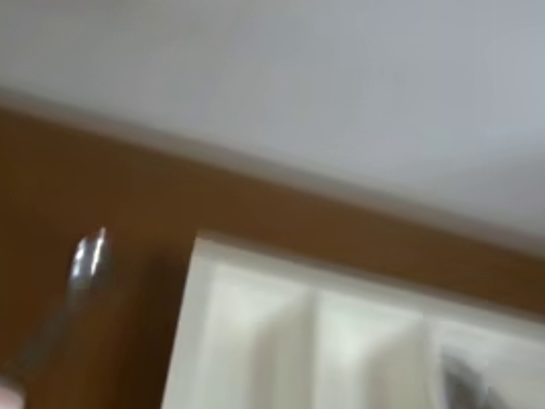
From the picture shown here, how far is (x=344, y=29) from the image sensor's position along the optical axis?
565 mm

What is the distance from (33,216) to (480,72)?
38.8 centimetres

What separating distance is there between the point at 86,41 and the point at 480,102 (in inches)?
13.69

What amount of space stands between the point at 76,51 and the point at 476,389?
439 mm

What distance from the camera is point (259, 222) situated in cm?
60.2

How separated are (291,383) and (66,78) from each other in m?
0.358

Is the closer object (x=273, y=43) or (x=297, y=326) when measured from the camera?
(x=297, y=326)

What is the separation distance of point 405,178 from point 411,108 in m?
0.074

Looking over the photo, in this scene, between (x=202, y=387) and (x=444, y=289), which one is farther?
(x=444, y=289)

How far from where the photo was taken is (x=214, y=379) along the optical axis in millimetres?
457

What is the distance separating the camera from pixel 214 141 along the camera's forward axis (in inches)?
25.39

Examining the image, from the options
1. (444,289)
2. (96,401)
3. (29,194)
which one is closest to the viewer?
(96,401)

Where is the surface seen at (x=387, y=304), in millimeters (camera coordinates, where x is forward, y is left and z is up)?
(487, -80, -71)

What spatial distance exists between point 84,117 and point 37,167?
8.8 cm

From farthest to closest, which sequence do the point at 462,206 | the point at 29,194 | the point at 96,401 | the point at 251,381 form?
the point at 462,206
the point at 29,194
the point at 251,381
the point at 96,401

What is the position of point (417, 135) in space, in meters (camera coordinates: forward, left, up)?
(0.621, -0.126, 0.061)

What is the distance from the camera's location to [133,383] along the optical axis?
43.6 cm

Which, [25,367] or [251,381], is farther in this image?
[251,381]

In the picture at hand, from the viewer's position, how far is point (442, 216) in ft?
2.210

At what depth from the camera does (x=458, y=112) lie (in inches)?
23.75

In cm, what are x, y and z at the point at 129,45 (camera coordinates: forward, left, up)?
(58.8, 13.0, 14.3)

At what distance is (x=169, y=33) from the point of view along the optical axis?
0.579m

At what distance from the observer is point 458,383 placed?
501 mm
